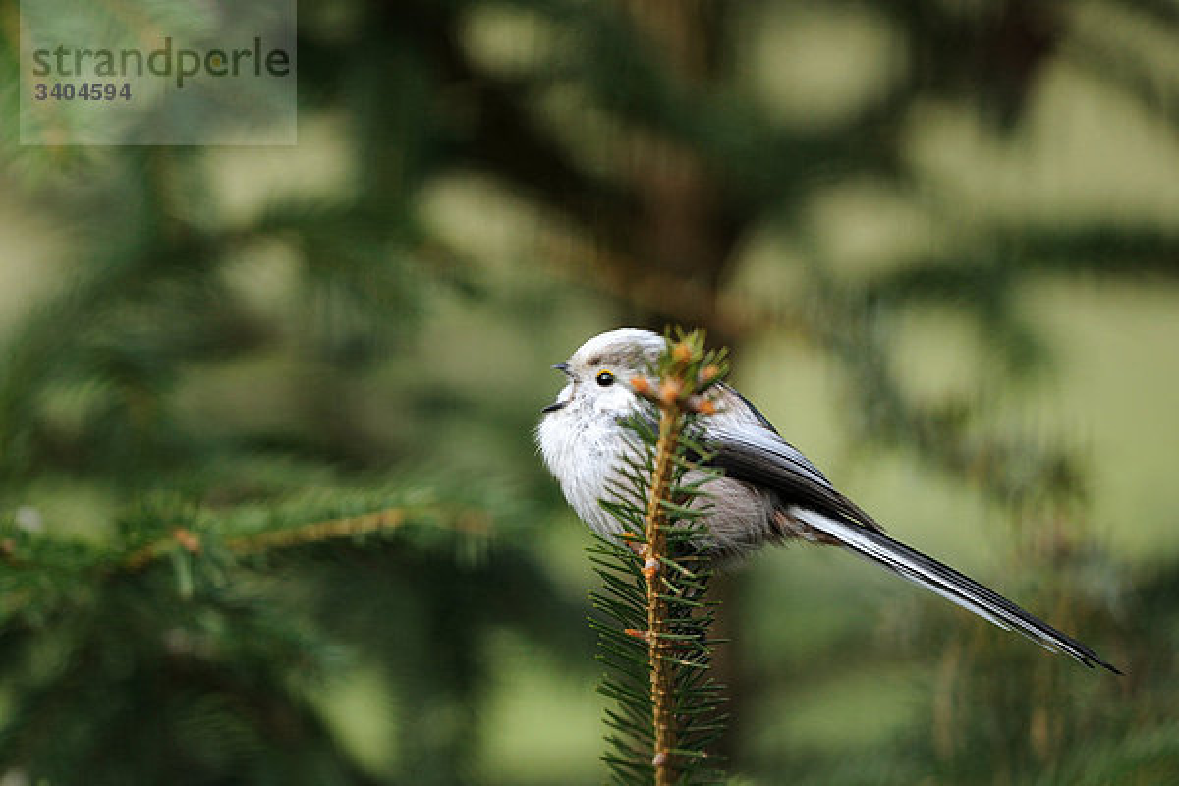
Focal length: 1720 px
Would you say the bird @ (741, 486) sits under 600mm away from the camera? Answer: yes
Camera distance of the conifer twig @ (291, 535)? [millimeters] No need to be exact. Digits only. Answer: 470
Distance of the spot at pixel (1064, 598) from the lens? [millimeters] No need to be exact. Digits only. Answer: 496
